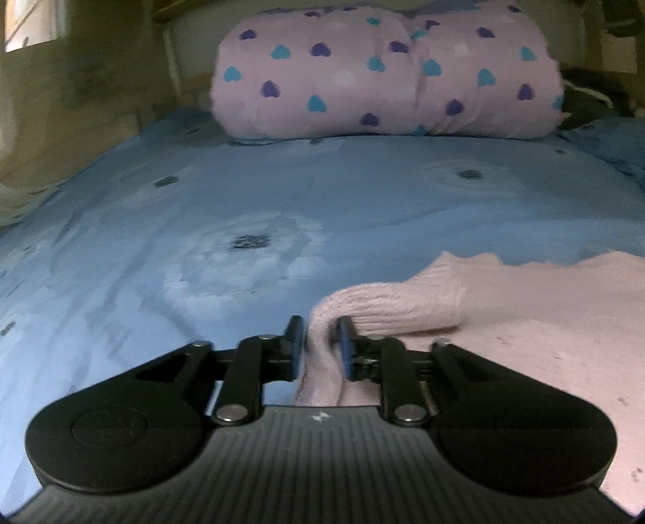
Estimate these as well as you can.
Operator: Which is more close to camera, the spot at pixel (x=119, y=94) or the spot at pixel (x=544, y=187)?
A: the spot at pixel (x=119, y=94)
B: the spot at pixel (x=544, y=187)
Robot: B
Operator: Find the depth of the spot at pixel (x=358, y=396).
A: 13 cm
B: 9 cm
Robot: A
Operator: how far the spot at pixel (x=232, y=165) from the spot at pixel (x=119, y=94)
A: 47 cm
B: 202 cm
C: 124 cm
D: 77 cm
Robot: D
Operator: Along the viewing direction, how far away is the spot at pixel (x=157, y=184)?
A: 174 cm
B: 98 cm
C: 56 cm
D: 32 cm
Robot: C
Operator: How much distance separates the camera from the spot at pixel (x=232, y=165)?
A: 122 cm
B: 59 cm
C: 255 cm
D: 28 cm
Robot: B
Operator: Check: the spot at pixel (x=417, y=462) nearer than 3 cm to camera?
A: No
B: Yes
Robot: A
